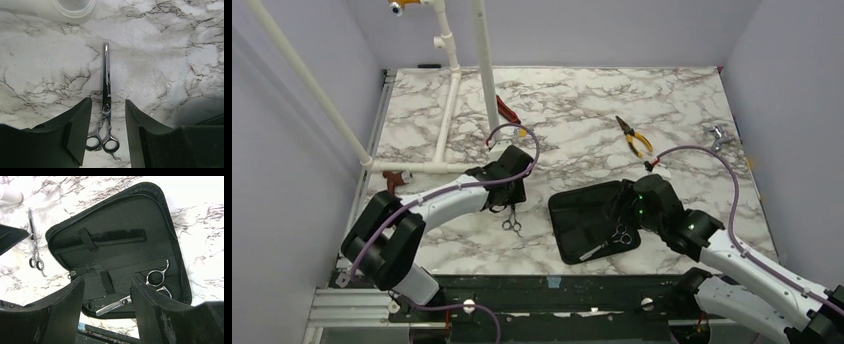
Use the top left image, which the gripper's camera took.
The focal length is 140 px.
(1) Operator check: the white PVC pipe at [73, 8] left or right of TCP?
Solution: left
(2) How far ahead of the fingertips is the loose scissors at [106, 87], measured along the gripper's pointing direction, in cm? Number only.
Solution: 2.5
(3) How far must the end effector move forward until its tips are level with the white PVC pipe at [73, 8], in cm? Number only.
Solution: 6.8
